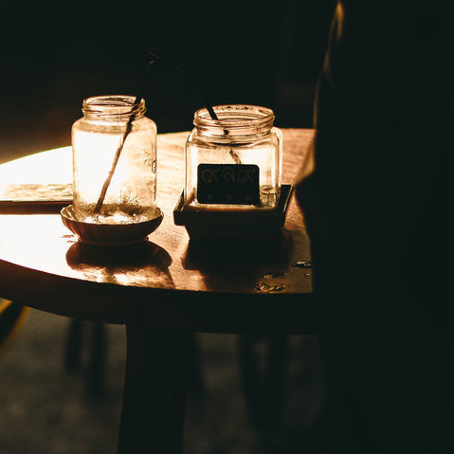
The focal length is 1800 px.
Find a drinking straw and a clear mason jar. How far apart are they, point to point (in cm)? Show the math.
Drinking straw: at (124, 136), depth ~ 200.9 cm
Clear mason jar: at (115, 160), depth ~ 201.4 cm
Difference in the image plane ~ 2.8 cm
Depth difference = 201.4 - 200.9 = 0.5 cm
Distance = sqrt(difference in the image plane**2 + depth difference**2) = sqrt(2.8**2 + 0.5**2) = 2.8 cm
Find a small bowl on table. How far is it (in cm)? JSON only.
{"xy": [111, 228], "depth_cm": 198.8}
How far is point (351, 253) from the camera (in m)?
1.600
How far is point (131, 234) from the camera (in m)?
1.991
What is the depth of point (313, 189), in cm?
162.0
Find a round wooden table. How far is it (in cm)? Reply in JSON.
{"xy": [156, 411], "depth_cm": 200.8}
